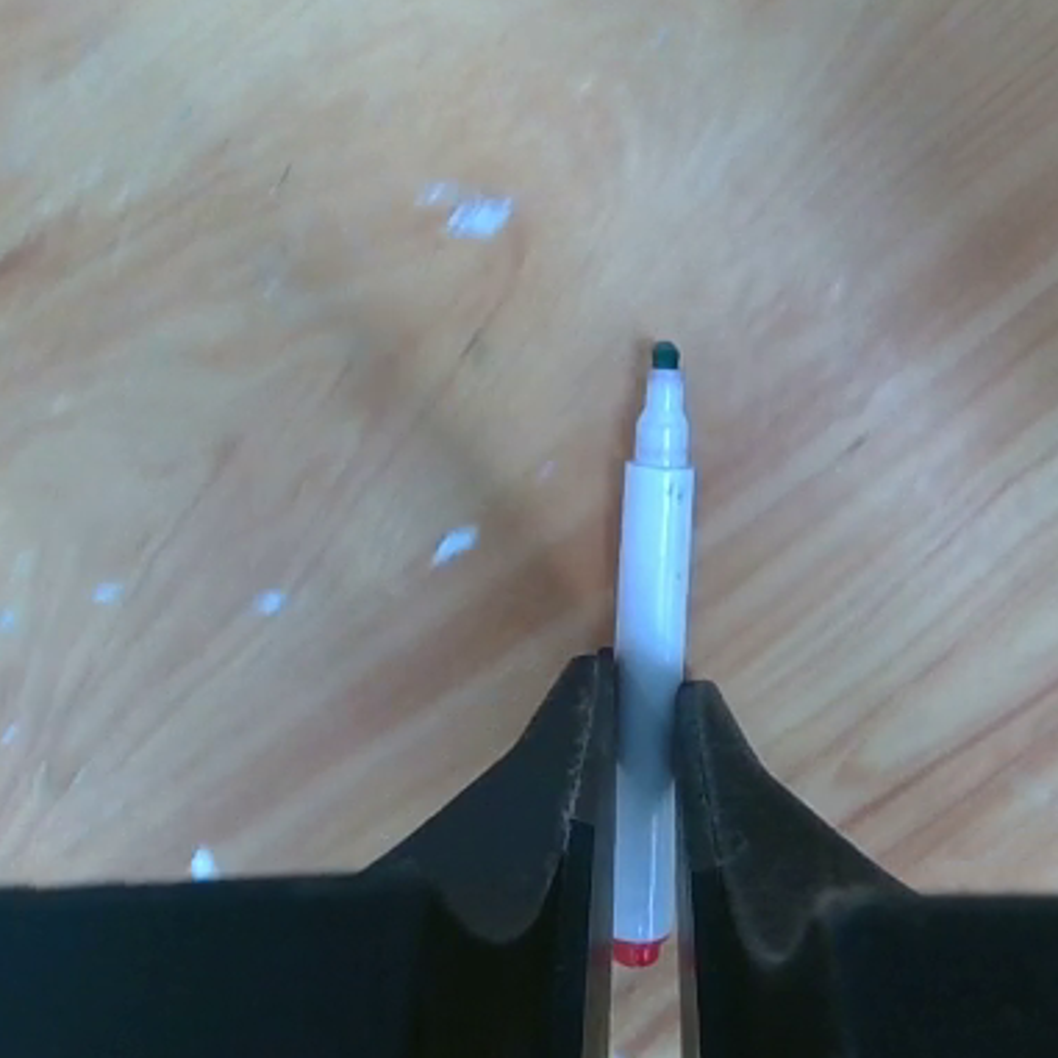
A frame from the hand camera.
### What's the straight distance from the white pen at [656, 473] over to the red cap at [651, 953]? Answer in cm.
roughly 7.2 cm

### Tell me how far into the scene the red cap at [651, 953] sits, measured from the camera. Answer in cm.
roughly 16.0 cm

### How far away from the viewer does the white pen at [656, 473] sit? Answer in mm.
roughly 143 mm

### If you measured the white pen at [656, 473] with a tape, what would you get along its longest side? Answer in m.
roughly 0.089 m

